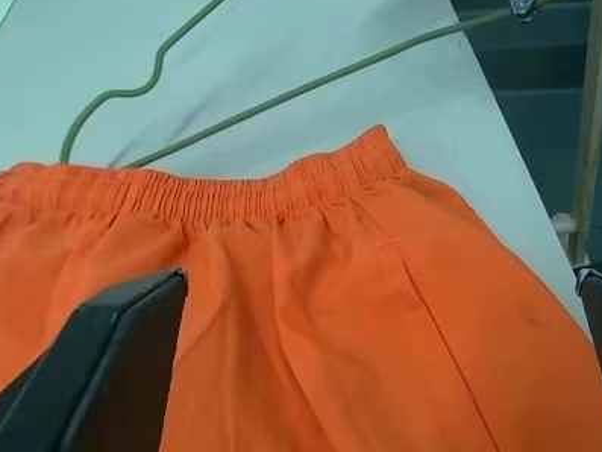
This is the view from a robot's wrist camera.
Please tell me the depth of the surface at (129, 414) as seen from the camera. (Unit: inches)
~3.0 inches
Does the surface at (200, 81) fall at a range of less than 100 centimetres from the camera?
yes
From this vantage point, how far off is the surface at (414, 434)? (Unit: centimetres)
~19.2 centimetres
